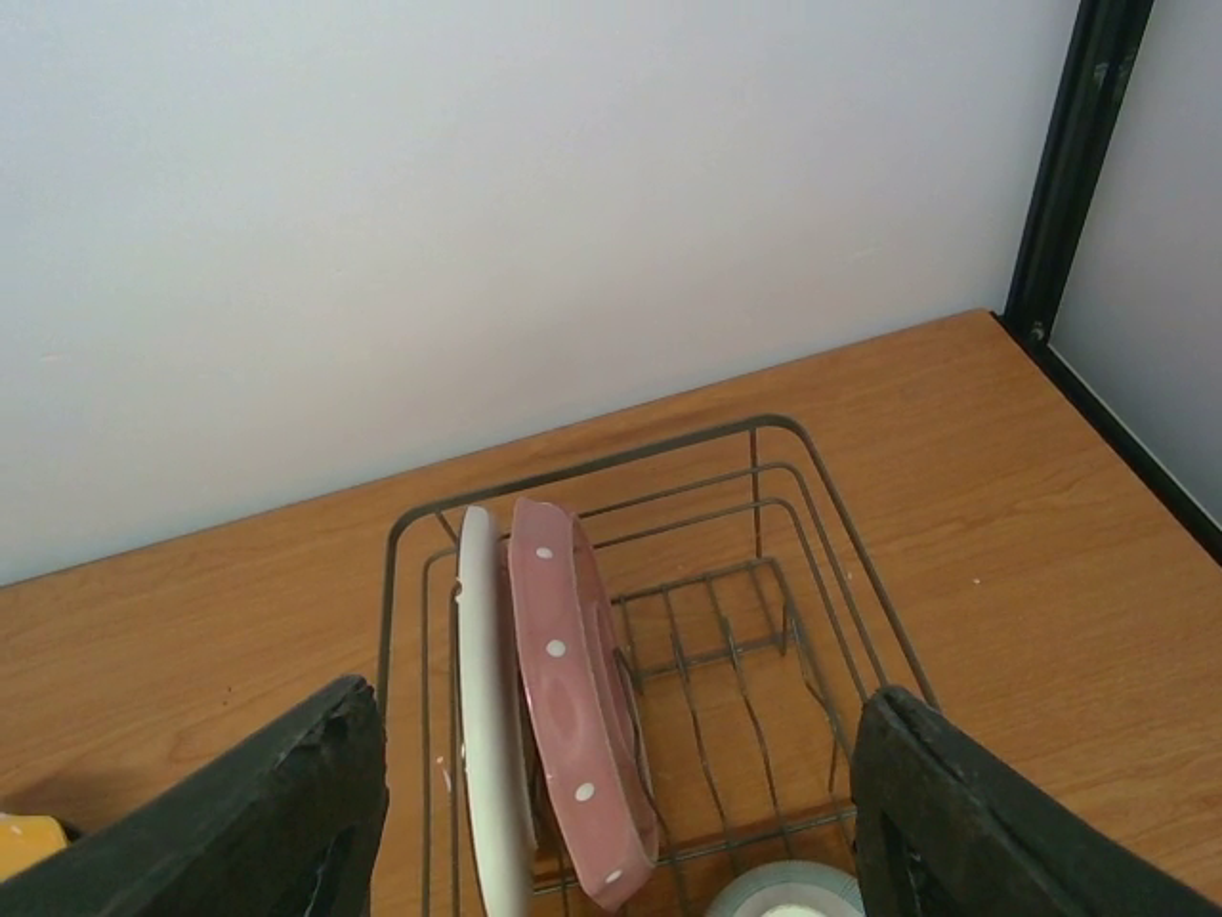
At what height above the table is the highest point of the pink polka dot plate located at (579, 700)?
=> about 19.6 centimeters
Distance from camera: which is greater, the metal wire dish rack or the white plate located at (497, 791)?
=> the metal wire dish rack
